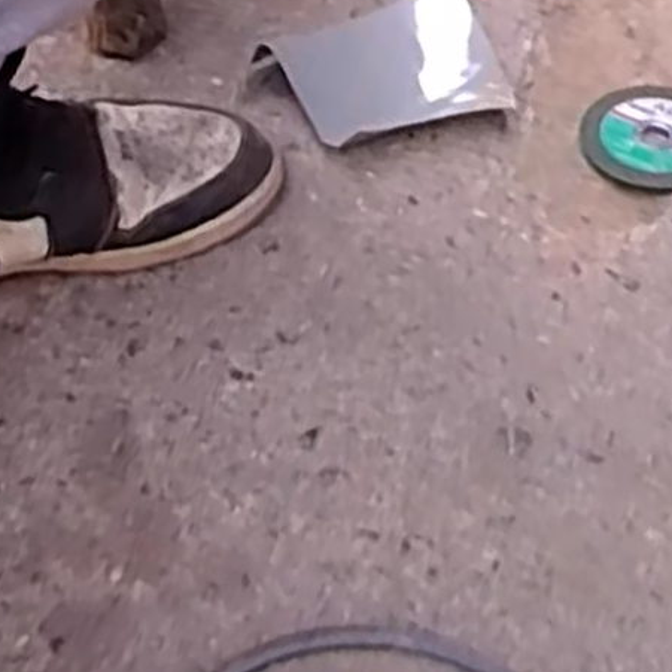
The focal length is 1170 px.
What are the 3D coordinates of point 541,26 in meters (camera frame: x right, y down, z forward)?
(0.126, -0.190, 0.712)

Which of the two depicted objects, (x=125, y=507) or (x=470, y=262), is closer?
(x=125, y=507)

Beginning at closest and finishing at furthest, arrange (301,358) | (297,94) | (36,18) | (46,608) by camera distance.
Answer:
(36,18) → (46,608) → (301,358) → (297,94)

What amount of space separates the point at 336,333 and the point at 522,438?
109 millimetres

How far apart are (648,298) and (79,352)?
0.294m

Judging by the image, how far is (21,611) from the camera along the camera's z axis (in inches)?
20.49

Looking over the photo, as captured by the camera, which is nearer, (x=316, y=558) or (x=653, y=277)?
(x=316, y=558)

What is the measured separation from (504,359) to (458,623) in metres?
0.139

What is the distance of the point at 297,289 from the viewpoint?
608 mm

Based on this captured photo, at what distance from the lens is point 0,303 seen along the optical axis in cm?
60.7

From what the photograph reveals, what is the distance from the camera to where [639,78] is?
0.711 m

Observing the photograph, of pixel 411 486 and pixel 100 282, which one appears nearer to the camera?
pixel 411 486

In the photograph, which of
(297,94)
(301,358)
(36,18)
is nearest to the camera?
(36,18)

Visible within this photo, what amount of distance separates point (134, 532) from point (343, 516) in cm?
9.7

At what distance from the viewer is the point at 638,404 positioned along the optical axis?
22.52 inches

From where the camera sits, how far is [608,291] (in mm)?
608

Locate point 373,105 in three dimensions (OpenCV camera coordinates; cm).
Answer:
(2.1, -13.0, 65.7)

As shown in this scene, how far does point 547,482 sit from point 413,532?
0.069 meters

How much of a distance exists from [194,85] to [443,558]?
1.046 ft

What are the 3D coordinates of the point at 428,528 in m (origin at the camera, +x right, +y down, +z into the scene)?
(0.043, 0.089, 0.540)

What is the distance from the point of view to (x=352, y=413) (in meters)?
0.566

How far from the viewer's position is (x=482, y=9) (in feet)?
2.350

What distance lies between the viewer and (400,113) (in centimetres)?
65.0
